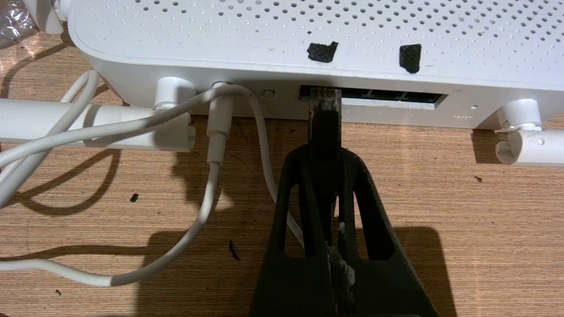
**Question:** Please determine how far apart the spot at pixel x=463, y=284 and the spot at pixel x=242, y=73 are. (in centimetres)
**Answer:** 11.2

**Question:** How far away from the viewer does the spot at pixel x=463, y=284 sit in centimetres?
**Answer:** 11.9

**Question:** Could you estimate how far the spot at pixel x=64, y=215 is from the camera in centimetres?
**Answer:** 12.4

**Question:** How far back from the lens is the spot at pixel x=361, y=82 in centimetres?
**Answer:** 11.2

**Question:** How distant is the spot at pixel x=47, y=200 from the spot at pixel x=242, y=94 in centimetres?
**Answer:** 8.5

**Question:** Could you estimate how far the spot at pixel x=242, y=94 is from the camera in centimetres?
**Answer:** 11.8

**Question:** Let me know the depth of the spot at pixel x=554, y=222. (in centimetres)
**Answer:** 12.9

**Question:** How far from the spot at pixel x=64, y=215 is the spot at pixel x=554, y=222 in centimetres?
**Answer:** 19.5

